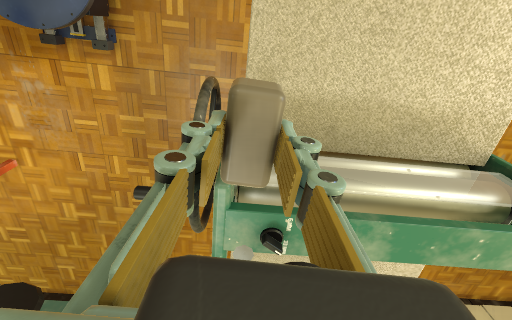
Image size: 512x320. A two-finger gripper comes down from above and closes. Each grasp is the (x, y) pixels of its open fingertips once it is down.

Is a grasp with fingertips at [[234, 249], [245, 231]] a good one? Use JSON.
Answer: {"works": false, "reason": "misses"}

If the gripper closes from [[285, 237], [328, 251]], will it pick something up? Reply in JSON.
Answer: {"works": false, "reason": "finger_hits_object"}

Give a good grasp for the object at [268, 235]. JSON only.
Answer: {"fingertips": [[249, 230], [294, 243]]}

